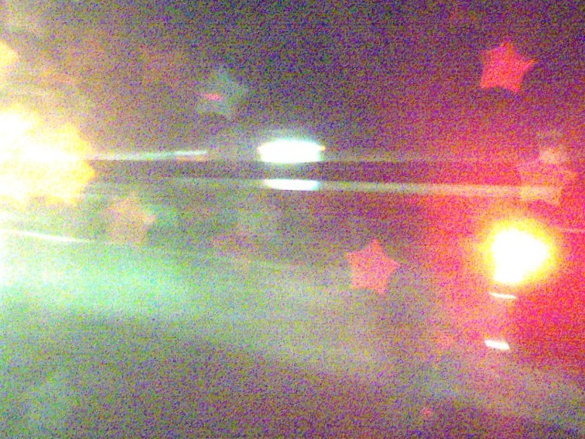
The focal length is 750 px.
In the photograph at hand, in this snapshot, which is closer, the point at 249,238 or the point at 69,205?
the point at 249,238

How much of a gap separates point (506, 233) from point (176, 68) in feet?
127

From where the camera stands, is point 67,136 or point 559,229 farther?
point 67,136

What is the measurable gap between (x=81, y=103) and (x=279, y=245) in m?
21.2

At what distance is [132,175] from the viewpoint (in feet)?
45.1

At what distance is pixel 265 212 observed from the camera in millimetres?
9911

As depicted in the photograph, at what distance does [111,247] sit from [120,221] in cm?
141

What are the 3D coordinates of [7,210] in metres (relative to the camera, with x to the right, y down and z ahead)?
(-5.37, -0.16, 14.15)

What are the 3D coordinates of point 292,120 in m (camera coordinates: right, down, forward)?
(-0.07, -4.53, 35.19)

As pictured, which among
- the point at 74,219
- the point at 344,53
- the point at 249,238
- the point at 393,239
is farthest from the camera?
the point at 344,53

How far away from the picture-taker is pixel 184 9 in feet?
129

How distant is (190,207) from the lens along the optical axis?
425 inches

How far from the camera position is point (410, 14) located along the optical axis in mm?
34176

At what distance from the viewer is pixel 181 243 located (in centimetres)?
1052

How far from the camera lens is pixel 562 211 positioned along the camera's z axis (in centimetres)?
409

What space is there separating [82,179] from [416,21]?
24559 millimetres

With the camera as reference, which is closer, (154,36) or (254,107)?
(254,107)

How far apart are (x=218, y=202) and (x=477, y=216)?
649 centimetres

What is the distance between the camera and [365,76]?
3557 cm

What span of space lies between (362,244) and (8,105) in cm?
2145

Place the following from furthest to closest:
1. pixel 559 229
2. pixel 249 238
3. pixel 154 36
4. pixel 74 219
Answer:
pixel 154 36, pixel 74 219, pixel 249 238, pixel 559 229

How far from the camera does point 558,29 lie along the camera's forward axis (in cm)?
3024

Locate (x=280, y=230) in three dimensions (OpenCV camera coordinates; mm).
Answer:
(-183, 142, 11032)
